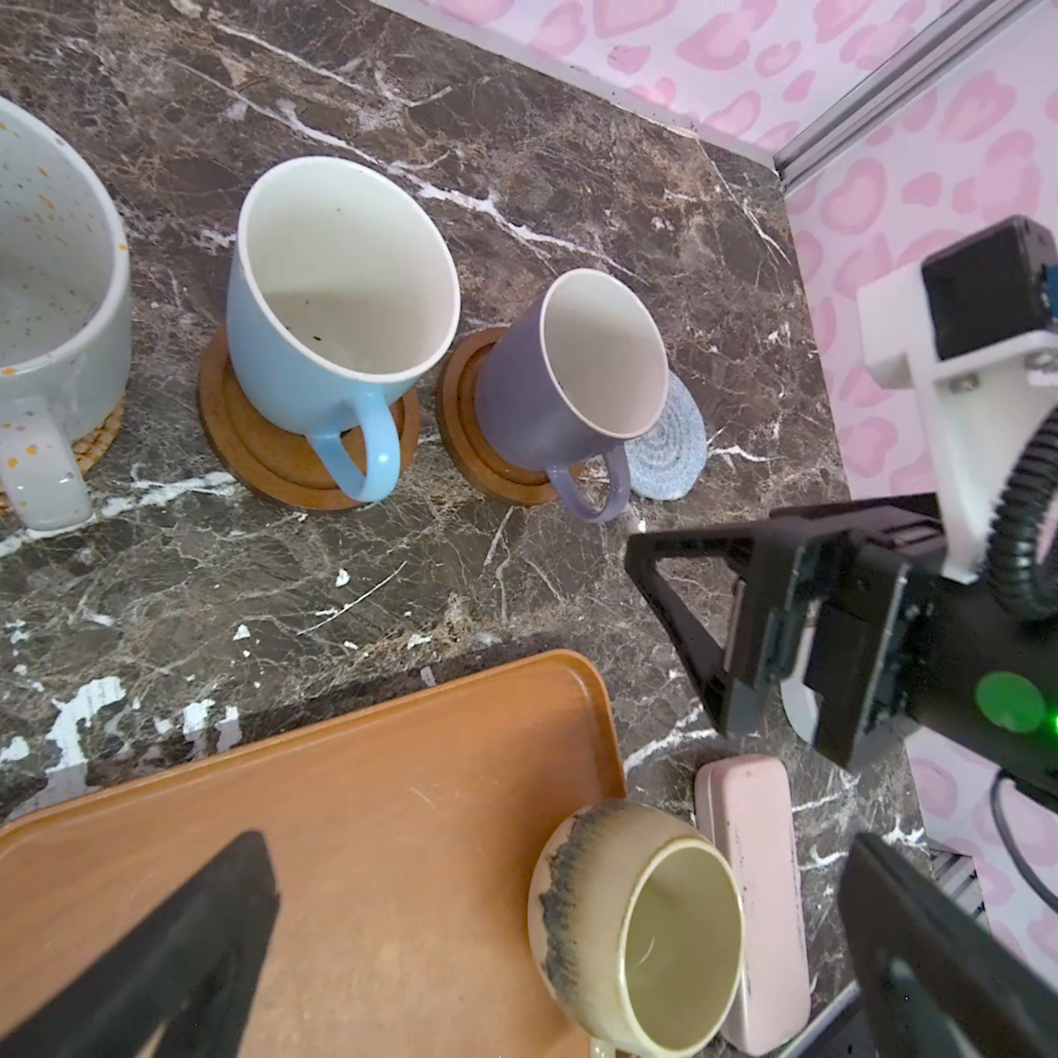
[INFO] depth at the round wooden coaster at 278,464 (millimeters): 294
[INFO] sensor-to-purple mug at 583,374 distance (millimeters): 381
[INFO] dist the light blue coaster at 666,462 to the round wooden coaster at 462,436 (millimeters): 171
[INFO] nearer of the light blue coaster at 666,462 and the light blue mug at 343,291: light blue mug
